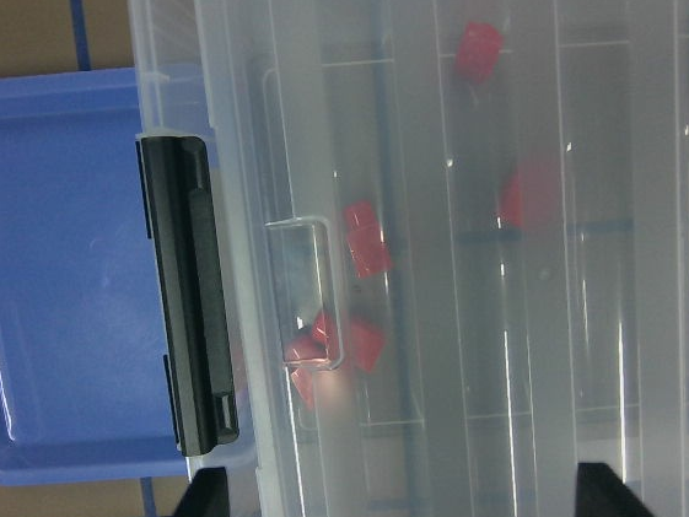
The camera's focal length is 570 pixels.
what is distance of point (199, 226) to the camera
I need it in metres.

It's about 0.318 metres away.

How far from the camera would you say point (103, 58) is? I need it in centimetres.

Somewhere near 46.8 centimetres.

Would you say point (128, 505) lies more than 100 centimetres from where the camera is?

no

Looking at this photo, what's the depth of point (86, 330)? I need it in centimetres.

About 49.7 centimetres from the camera.

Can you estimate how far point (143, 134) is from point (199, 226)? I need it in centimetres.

That's roughly 5.8 centimetres.

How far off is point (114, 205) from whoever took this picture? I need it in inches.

Depth: 18.9 inches.

